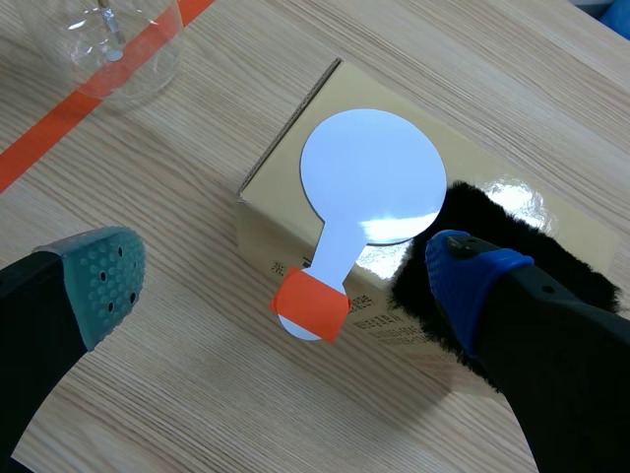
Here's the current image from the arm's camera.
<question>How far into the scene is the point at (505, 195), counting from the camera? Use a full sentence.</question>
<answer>Along the camera's viewing axis, the point at (505, 195) is 19.3 cm out.</answer>
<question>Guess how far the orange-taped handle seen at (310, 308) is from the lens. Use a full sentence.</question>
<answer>The camera is separated from the orange-taped handle seen at (310, 308) by 15.9 cm.</answer>
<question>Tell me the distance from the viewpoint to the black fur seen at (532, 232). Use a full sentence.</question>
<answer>Measured from the camera, the black fur seen at (532, 232) is 18.0 cm away.</answer>
